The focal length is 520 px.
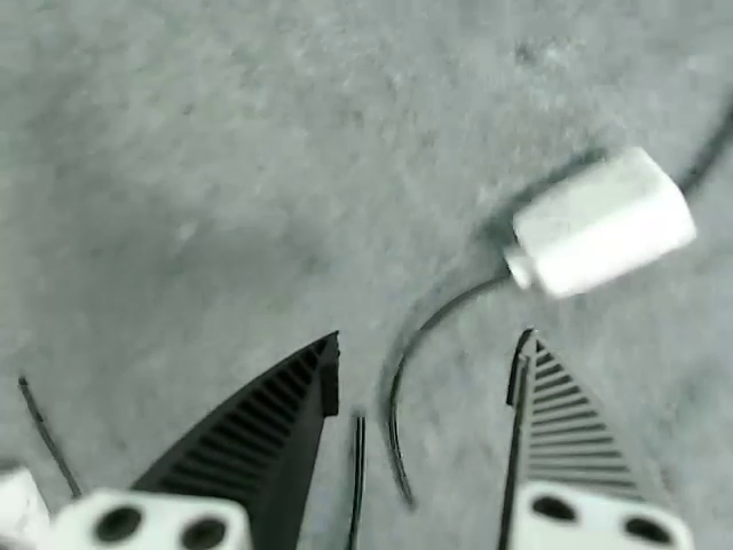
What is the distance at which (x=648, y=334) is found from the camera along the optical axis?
0.19m

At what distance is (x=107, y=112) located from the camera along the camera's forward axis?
225mm

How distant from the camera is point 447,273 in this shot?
0.663ft

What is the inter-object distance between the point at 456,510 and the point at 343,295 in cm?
10.2

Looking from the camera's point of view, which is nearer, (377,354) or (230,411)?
(230,411)

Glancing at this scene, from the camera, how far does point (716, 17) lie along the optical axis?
0.553 ft

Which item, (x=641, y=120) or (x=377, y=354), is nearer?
(x=641, y=120)

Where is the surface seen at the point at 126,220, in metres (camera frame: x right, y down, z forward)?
(-0.107, -0.025, 0.232)

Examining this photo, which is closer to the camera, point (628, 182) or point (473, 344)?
point (628, 182)

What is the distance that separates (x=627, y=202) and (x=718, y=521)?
0.13 m

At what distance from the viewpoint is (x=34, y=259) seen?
0.25 meters

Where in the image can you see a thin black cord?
[391, 418]

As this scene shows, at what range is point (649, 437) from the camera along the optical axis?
0.638 feet

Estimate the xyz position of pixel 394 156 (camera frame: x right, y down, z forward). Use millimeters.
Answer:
(11, -46, 200)

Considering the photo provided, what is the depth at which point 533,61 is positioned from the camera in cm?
18.3

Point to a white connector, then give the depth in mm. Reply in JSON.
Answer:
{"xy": [601, 224], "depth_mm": 183}

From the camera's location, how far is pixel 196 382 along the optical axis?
23.7cm

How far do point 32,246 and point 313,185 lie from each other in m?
0.14

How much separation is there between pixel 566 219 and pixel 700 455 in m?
0.10
